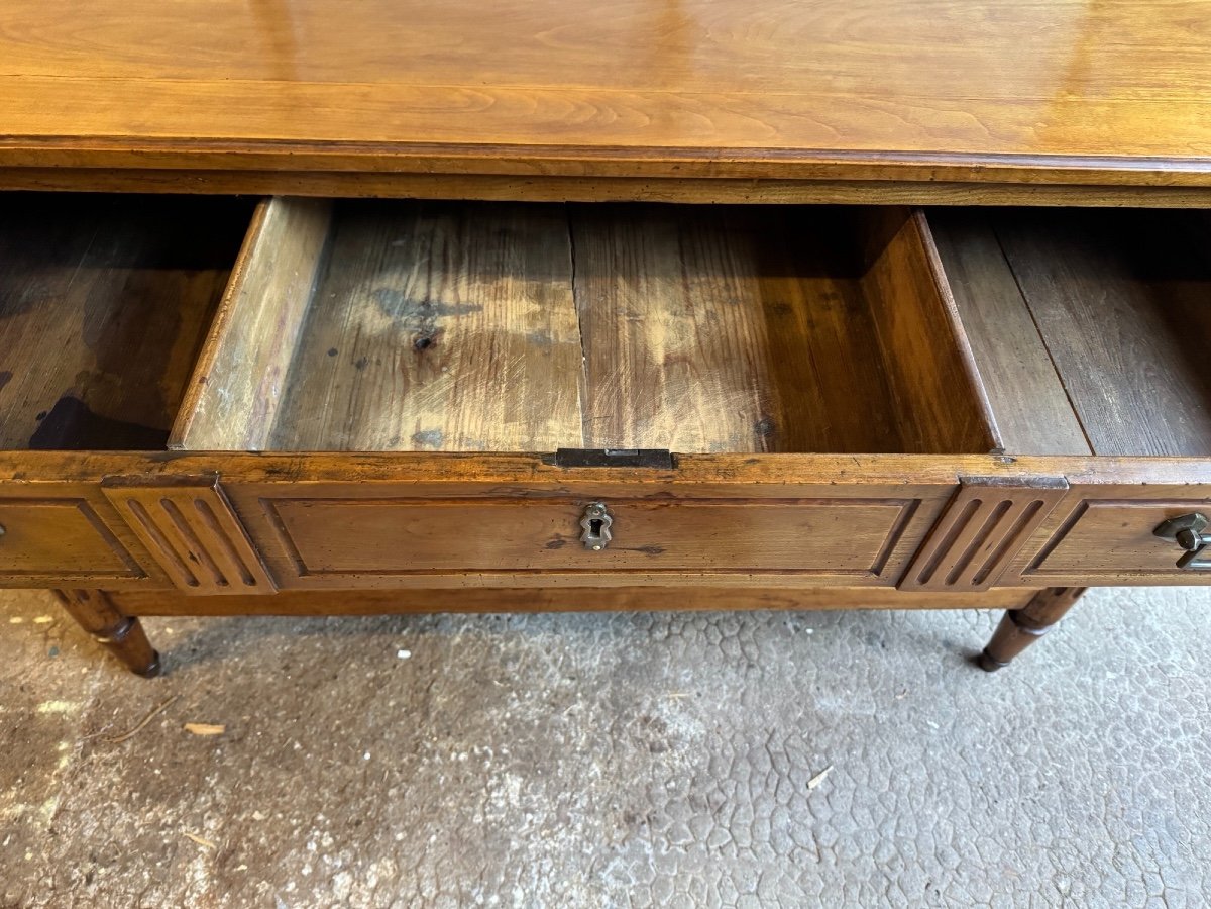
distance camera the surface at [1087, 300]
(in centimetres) 90.3 cm
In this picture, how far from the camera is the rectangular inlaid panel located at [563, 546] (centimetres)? 75.6 cm
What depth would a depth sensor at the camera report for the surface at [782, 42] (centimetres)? 83.9 cm
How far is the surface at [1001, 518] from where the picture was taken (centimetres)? 72.6 cm
